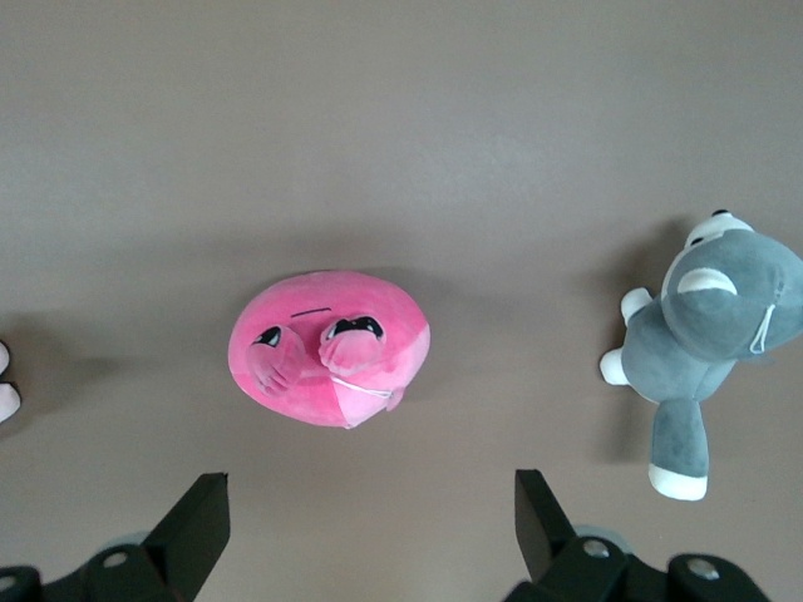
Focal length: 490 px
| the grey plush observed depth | 0.421 metres |
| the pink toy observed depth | 0.356 metres |
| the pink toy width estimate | 0.167 metres |
